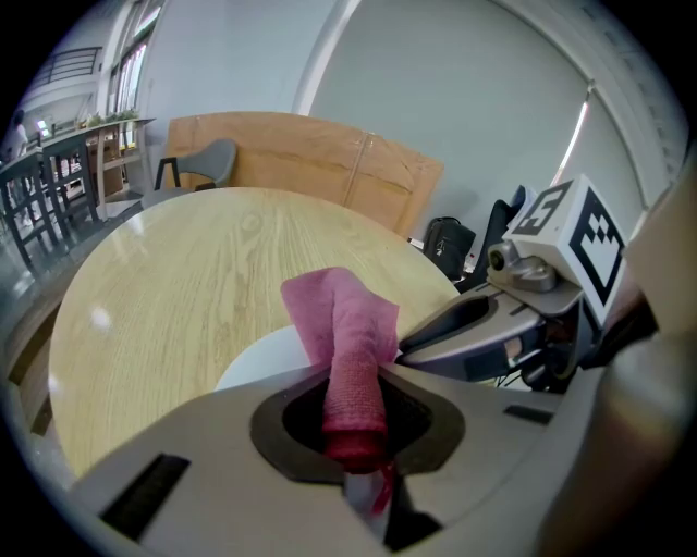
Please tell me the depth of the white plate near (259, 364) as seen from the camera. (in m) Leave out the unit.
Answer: 0.094
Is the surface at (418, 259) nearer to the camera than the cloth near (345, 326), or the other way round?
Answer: cloth near (345, 326)
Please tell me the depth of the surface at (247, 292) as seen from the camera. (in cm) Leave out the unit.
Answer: 14.2
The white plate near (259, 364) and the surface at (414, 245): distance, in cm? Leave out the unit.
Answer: 122.8
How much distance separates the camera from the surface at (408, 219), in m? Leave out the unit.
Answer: 0.834
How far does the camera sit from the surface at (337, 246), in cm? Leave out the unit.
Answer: 26.5
